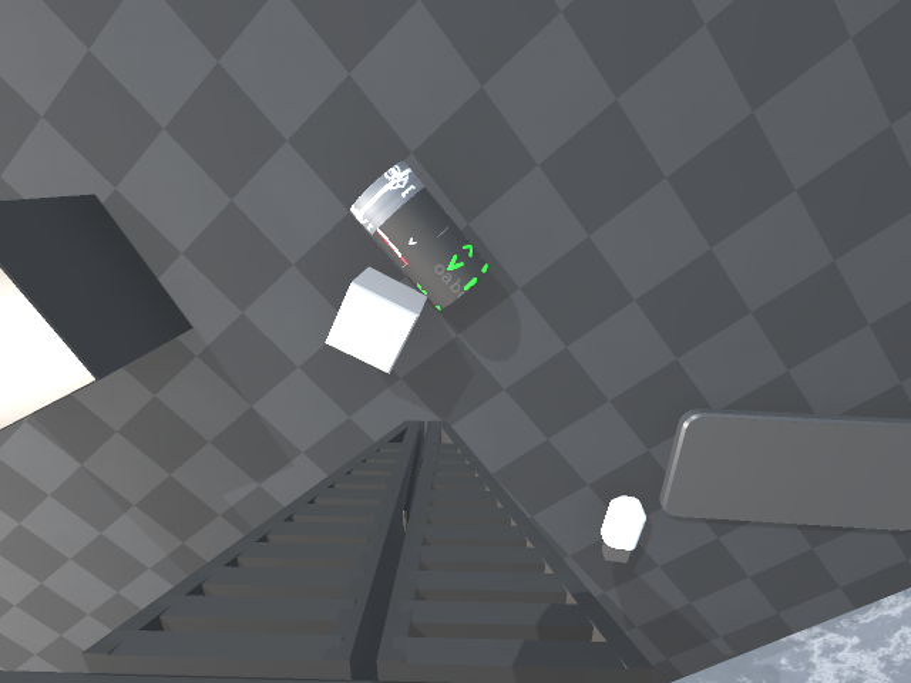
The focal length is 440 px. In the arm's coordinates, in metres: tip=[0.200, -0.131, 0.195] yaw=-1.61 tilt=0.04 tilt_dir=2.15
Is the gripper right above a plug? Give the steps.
Plug: at (622, 528)
Going straight down, the gripper lands at: (456, 290)
Offset right in the image ≈ 0.101 m
Offset up in the image ≈ -0.141 m
Image right, in the arm's axes = (cos(yaw), sin(yaw)) = (cos(-1.61), sin(-1.61)) = (-0.039, -0.999)
Image up, in the arm's axes = (-sin(yaw), cos(yaw)) = (0.999, -0.039)
Move = offset right × image right + offset up × image up = 0.101 × (-0.039, -0.999) + (-0.141) × (0.999, -0.039) = (-0.145, -0.095) m
New position = tip + move = (0.200, -0.131) + (-0.145, -0.095) = (0.055, -0.226) m
Length of the move = √((-0.145)² + (-0.095)²) = 0.173 m
Lined up (within 0.02 m)? 0.173 ≥ 0.02, so no
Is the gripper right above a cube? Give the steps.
Cube: at (376, 319)
Going straight down, the gripper lands at: (456, 290)
Offset right in the image ≈ -0.035 m
Offset up in the image ≈ -0.005 m
Image right, in the arm's axes = (cos(yaw), sin(yaw)) = (cos(-1.61), sin(-1.61)) = (-0.039, -0.999)
Image up, in the arm's axes = (-sin(yaw), cos(yaw)) = (0.999, -0.039)
Move = offset right × image right + offset up × image up = -0.035 × (-0.039, -0.999) + (-0.005) × (0.999, -0.039) = (-0.004, 0.035) m
New position = tip + move = (0.200, -0.131) + (-0.004, 0.035) = (0.196, -0.096) m
Length of the move = √((-0.004)² + 0.035²) = 0.035 m
Lined up (within 0.02 m)? 0.035 ≥ 0.02, so no
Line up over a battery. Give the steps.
Battery: at (420, 235)
Going straight down, the gripper lands at: (456, 290)
Offset right in the image ≈ -0.013 m
Offset up in the image ≈ 0.033 m
Image right, in the arm's axes = (cos(yaw), sin(yaw)) = (cos(-1.61), sin(-1.61)) = (-0.039, -0.999)
Image up, in the arm's axes = (-sin(yaw), cos(yaw)) = (0.999, -0.039)
Move = offset right × image right + offset up × image up = -0.013 × (-0.039, -0.999) + 0.033 × (0.999, -0.039) = (0.033, 0.012) m
New position = tip + move = (0.200, -0.131) + (0.033, 0.012) = (0.233, -0.119) m
Length of the move = √(0.033² + 0.012²) = 0.035 m
Already lined up (within 0.02 m)? 0.035 ≥ 0.02, so no
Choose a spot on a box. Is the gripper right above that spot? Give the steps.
Box: at (71, 302)
Going straight down, the gripper lands at: (456, 290)
Offset right in the image ≈ -0.164 m
Offset up in the image ≈ 0.007 m, ignoring height (the point only appears below the landing spot because of the viewpoint)
Image right, in the arm's axes = (cos(yaw), sin(yaw)) = (cos(-1.61), sin(-1.61)) = (-0.039, -0.999)
Image up, in the arm's axes = (-sin(yaw), cos(yaw)) = (0.999, -0.039)
Move = offset right × image right + offset up × image up = -0.164 × (-0.039, -0.999) + 0.007 × (0.999, -0.039) = (0.013, 0.164) m
New position = tip + move = (0.200, -0.131) + (0.013, 0.164) = (0.213, 0.033) m
Length of the move = √(0.013² + 0.164²) = 0.165 m
Lined up (within 0.02 m)? 0.165 ≥ 0.02, so no
